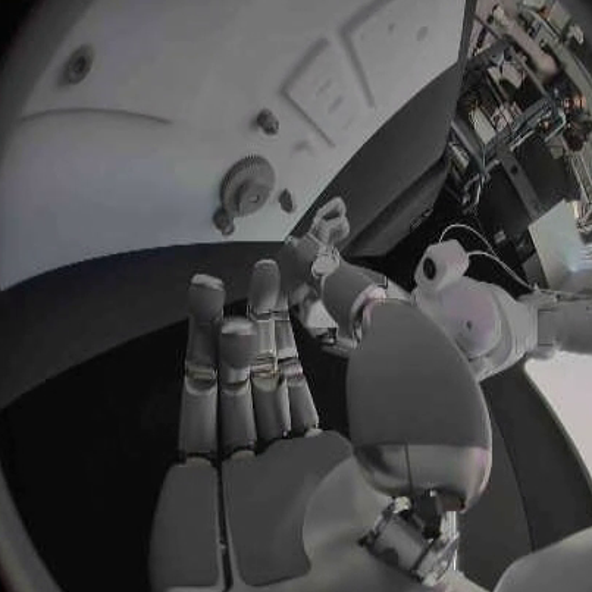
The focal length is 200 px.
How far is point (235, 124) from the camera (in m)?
0.119
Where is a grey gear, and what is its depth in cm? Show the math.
Pixel: (244, 188)
Endpoints: (225, 207), (270, 163)
Size in the image = √((270 − 225)² + (207 − 163)²) = 63 px
Real size ≈ 5.7 cm
Distance from the camera = focal length × real size ÷ size in the image = 200 × 5.7 ÷ 63 = 18.1 cm
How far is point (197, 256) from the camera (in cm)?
22.1
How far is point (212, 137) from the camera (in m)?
0.115
